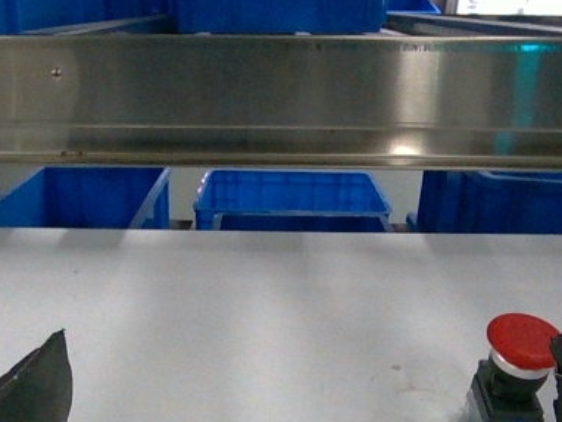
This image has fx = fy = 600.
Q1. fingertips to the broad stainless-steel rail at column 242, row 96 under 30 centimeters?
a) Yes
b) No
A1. b)

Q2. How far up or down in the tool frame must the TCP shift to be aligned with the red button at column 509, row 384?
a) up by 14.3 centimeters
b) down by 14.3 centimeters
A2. b)

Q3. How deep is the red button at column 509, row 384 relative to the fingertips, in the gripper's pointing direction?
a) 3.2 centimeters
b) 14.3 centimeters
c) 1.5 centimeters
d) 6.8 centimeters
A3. b)

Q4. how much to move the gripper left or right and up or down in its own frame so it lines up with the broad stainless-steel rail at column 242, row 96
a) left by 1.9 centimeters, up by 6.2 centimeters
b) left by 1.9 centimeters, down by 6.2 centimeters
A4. b)

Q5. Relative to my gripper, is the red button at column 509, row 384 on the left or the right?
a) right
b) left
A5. a)

